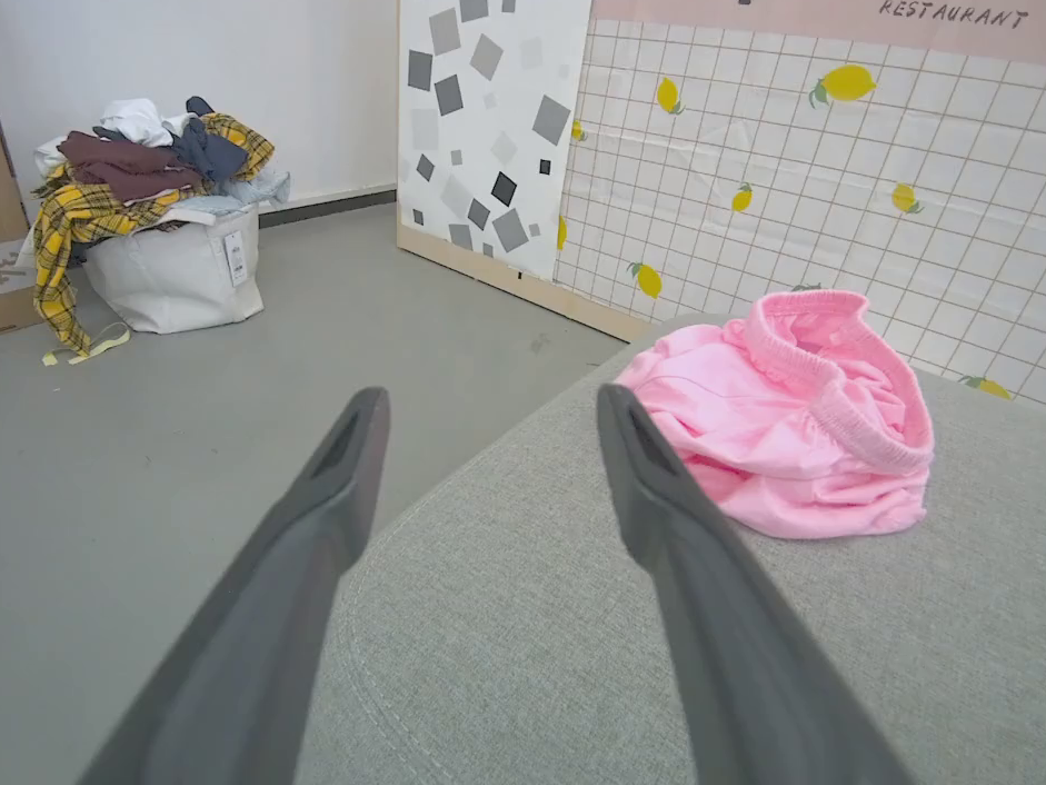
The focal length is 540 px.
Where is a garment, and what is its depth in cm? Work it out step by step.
Location: (781, 399)
Opposite edges: (730, 321), (865, 534)
Span in the image = sqrt((865 - 730)**2 + (534 - 321)**2) = 252 px
Physical span ~ 14.9 cm
Distance from the camera = focal length * physical span / span in the image = 540 * 14.9 / 252 = 31.9 cm
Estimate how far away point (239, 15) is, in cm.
144.2
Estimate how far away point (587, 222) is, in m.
1.190
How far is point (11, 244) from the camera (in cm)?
110.8
